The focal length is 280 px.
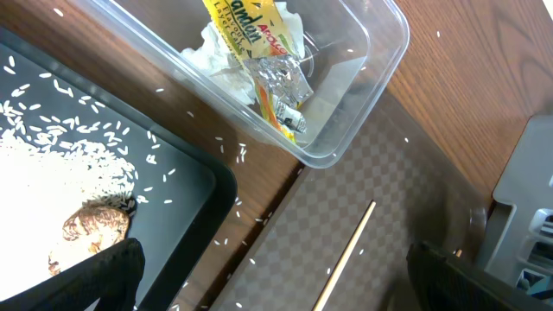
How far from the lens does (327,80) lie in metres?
0.264

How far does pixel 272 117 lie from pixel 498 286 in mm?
162

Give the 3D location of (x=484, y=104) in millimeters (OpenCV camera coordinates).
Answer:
(296, -73, 400)

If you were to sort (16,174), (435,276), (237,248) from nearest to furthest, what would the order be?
(435,276) → (16,174) → (237,248)

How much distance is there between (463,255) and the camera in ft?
1.290

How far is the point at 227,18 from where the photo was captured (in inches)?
8.37

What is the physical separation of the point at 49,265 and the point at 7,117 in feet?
0.362

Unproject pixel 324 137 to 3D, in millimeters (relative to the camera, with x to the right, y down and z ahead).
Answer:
(34, -13, 208)

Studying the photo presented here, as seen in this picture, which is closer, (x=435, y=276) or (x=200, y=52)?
(x=435, y=276)

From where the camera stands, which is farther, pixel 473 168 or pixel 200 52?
pixel 473 168

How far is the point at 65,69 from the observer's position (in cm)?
20.1

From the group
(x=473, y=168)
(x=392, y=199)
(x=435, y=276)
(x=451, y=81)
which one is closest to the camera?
(x=435, y=276)

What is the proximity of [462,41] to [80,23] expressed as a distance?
1.412ft

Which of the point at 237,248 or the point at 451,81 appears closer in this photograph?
the point at 237,248

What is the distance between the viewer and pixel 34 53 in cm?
19.5

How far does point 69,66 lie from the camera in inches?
8.13

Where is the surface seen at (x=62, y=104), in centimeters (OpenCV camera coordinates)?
(-15.9, -3.8, 20.4)

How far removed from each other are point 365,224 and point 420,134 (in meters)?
0.132

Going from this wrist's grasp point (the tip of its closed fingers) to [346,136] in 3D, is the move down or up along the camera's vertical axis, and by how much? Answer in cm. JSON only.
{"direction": "up", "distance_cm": 4.7}

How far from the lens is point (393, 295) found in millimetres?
352

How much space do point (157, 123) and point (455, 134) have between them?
0.372 meters

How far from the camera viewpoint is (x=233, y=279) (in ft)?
0.878

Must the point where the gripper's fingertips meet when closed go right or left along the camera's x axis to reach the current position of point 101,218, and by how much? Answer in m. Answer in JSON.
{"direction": "left", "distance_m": 0.129}

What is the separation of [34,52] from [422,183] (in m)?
0.404

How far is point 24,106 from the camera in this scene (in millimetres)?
196

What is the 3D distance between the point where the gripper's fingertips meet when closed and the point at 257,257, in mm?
194

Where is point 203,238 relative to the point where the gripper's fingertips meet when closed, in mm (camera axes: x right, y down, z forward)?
(-63, 37, 144)
